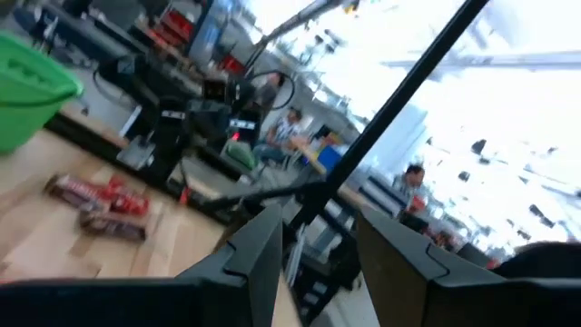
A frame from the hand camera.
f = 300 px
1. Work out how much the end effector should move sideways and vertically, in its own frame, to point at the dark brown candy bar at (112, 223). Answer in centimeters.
27.6 centimeters left and 16.9 centimeters down
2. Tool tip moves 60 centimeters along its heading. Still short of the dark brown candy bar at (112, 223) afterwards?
no
